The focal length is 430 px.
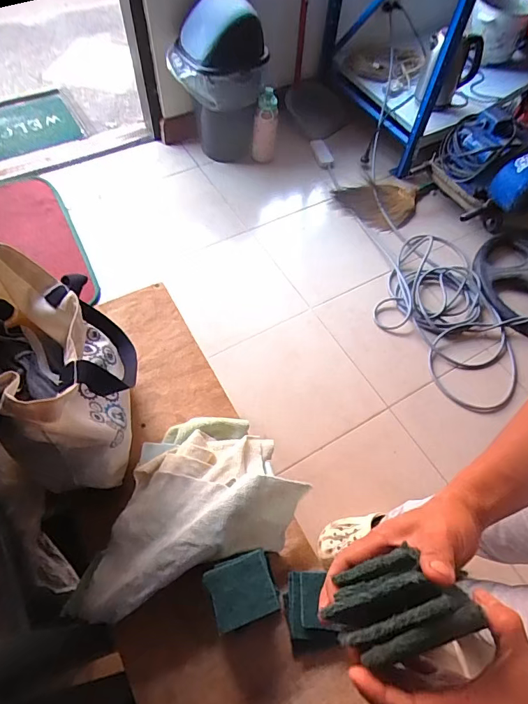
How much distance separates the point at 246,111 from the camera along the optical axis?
1.494 m

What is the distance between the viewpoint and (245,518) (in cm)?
60.5

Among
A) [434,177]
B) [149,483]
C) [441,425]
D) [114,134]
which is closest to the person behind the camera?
[149,483]

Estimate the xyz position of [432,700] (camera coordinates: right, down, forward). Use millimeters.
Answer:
(101, 209, 250)

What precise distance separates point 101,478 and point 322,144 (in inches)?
62.52

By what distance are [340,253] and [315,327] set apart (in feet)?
1.425

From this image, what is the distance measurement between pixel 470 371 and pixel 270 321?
731mm

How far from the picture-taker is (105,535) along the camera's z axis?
0.749 m

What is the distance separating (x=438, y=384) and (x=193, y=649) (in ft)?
3.214

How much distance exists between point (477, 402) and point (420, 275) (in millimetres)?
479

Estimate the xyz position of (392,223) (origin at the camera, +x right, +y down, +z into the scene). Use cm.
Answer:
(49.0, -48.9, 163.0)

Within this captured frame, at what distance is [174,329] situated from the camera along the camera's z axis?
85.9 centimetres

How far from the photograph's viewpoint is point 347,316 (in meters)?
1.389

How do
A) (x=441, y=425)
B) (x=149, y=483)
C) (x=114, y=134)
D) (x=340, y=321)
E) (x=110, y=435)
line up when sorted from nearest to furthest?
(x=110, y=435), (x=149, y=483), (x=441, y=425), (x=340, y=321), (x=114, y=134)

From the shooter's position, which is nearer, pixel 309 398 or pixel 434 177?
pixel 309 398

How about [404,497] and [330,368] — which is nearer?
[404,497]

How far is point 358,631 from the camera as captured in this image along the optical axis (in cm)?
27.3

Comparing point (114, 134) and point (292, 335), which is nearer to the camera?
point (292, 335)

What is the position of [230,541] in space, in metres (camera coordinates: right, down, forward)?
(-0.046, 0.267, 0.598)

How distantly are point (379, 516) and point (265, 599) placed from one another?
55.4cm

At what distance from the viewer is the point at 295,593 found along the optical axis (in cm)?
60.7

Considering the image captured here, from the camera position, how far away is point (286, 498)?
2.070 ft

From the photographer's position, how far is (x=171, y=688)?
0.571 meters
